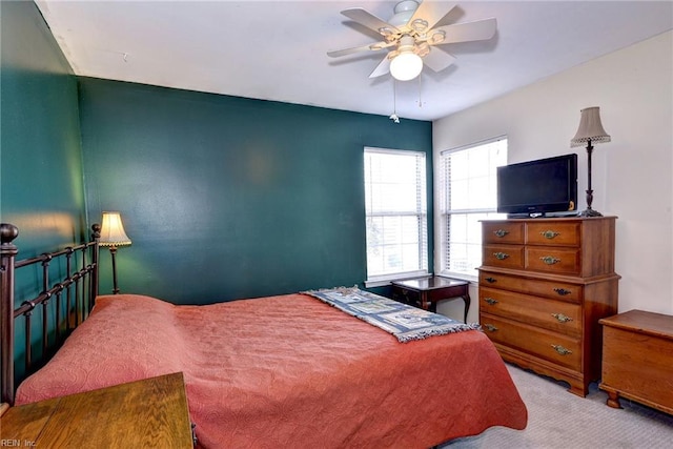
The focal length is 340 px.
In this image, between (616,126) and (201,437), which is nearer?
(201,437)

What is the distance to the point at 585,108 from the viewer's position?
8.90 feet

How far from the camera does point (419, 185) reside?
437 cm

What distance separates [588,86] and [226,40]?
290 centimetres

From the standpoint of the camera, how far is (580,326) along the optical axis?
8.21 feet

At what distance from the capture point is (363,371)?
5.21ft

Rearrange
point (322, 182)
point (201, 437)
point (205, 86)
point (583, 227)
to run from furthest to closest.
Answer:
1. point (322, 182)
2. point (205, 86)
3. point (583, 227)
4. point (201, 437)

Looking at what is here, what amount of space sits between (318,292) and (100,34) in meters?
2.45

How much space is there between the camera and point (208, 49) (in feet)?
7.89

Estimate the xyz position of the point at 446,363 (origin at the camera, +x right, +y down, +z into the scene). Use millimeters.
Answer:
(577, 729, 1771)

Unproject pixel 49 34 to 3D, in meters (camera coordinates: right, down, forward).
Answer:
(-1.77, -1.17, 2.08)

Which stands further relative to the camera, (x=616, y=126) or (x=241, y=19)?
(x=616, y=126)

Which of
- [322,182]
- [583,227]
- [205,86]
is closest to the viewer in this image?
[583,227]

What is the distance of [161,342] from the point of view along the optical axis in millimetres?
1552

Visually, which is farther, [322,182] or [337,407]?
[322,182]

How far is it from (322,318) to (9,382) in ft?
5.22

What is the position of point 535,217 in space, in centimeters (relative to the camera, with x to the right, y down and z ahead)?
(172, -6, 292)

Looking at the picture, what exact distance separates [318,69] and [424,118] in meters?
1.93

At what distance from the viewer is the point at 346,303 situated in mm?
2645

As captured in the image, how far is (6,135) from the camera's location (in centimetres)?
136

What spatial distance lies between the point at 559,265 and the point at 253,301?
2.49m

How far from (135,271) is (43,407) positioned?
2150mm

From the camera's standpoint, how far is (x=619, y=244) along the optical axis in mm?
2691
